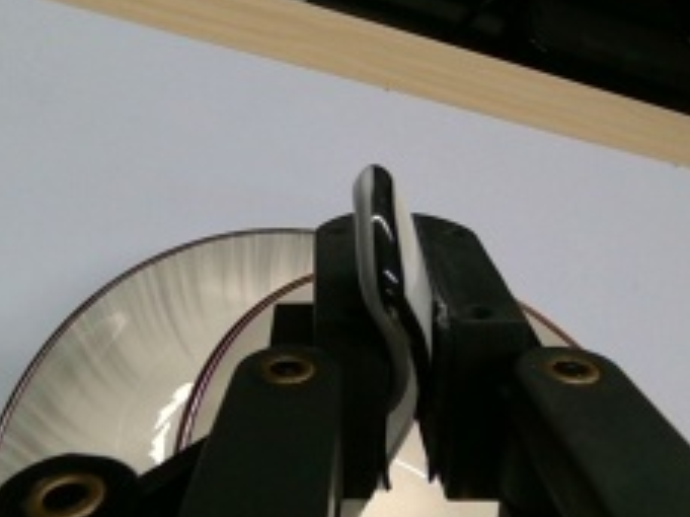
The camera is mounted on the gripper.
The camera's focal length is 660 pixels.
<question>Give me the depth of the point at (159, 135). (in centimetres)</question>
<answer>27.2 cm</answer>
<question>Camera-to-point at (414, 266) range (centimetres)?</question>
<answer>9.7 cm</answer>
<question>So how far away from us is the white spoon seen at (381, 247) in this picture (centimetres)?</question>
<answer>9.5 cm</answer>
